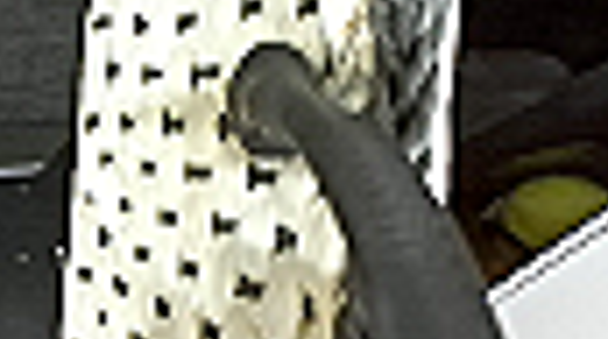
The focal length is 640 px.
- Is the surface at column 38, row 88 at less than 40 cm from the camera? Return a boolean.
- false
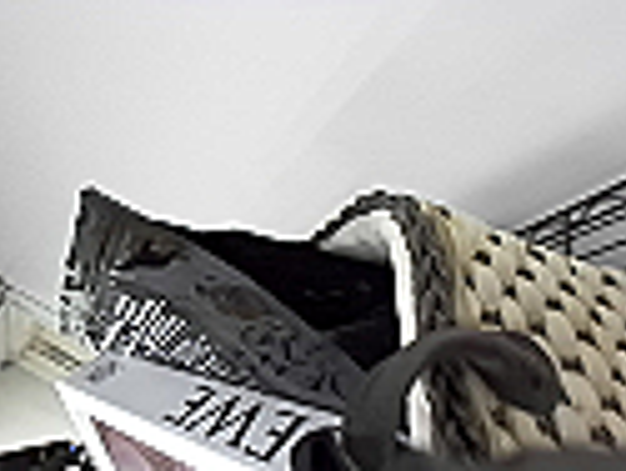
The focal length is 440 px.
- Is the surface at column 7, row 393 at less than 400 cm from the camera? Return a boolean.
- true
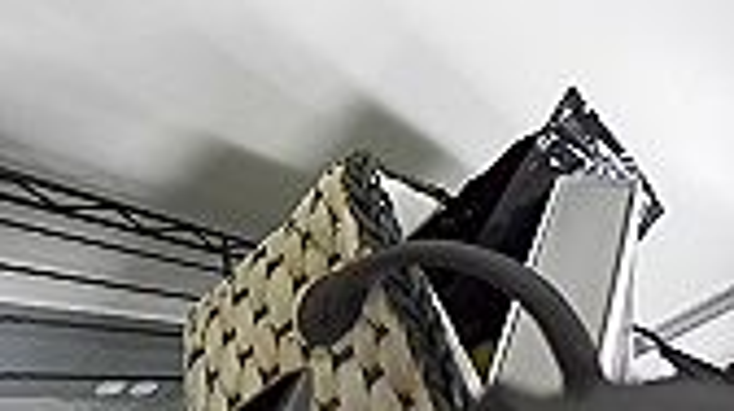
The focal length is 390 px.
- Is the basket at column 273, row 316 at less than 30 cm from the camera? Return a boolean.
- true
